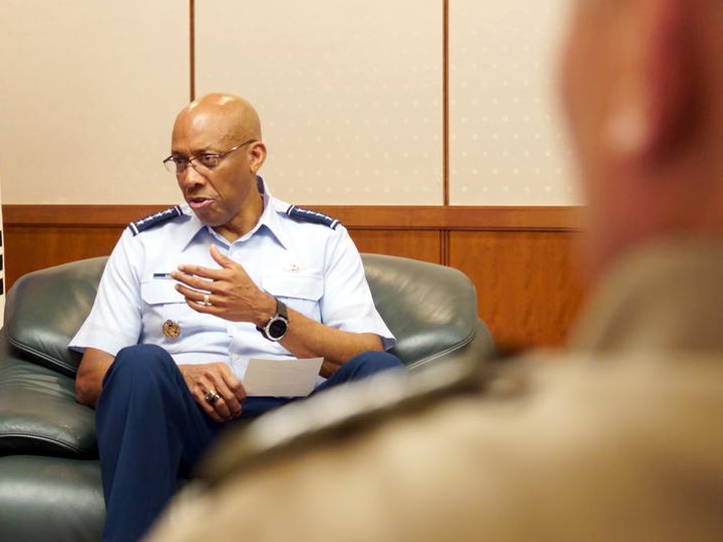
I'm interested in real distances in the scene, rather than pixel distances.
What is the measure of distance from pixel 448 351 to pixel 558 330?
5.33 feet

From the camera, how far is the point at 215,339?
271 centimetres

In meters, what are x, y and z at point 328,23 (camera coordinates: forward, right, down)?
(4.32, -0.14, -1.06)

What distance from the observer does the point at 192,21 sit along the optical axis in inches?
177

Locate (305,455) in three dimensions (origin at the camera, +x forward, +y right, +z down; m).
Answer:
(0.26, -0.01, 0.05)

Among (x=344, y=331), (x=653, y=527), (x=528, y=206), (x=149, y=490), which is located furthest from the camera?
(x=528, y=206)

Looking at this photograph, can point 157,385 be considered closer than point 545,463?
No

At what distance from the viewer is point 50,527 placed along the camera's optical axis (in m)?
2.19

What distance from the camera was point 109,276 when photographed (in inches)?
108

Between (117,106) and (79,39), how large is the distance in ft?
1.20

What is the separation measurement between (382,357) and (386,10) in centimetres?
222

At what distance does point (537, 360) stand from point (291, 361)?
212cm

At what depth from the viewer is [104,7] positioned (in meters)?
4.56

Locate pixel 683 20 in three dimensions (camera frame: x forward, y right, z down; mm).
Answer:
(251, 80, -62)

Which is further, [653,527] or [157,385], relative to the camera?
[157,385]

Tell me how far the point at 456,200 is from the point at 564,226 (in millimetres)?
467

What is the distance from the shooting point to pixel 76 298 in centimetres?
284

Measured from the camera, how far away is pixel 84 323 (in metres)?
2.70

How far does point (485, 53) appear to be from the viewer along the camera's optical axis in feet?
13.6

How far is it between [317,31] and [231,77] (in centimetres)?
44

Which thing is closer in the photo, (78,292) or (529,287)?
(78,292)

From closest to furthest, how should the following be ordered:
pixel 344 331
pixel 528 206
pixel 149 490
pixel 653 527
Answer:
1. pixel 653 527
2. pixel 149 490
3. pixel 344 331
4. pixel 528 206

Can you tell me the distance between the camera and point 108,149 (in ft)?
15.0
